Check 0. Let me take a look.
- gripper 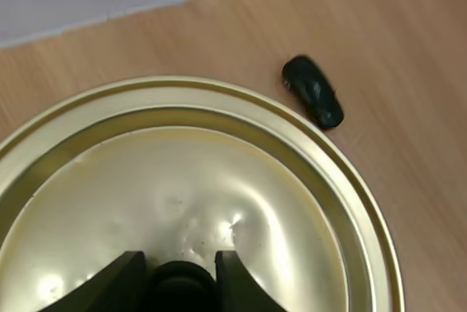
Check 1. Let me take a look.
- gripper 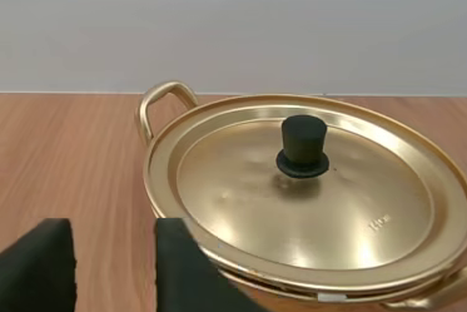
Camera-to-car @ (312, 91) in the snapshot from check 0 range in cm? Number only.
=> 30.5
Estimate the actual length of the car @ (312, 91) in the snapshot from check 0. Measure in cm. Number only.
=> 6.7
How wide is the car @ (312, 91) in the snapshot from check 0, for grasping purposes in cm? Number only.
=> 2.8
